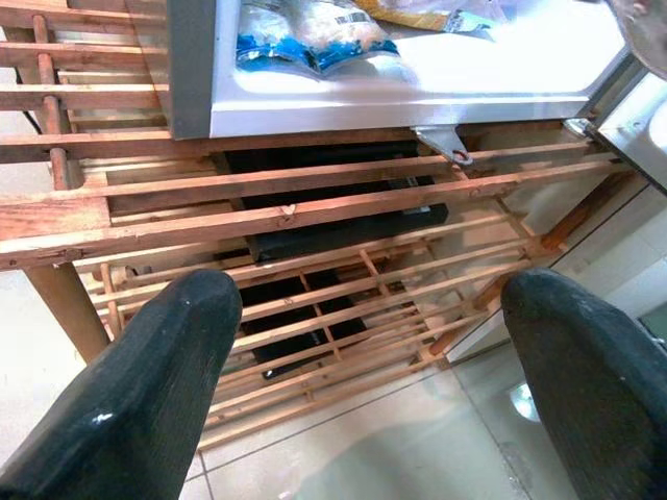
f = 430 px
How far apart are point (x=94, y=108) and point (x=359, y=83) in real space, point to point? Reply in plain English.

roughly 173 mm

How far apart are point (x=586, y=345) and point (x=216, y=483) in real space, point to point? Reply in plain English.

roughly 817 mm

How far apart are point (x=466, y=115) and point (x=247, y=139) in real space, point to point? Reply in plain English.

roughly 187 mm

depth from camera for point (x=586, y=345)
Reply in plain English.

Estimated at 71 mm.

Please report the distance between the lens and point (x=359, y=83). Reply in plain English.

Its depth is about 277 mm.

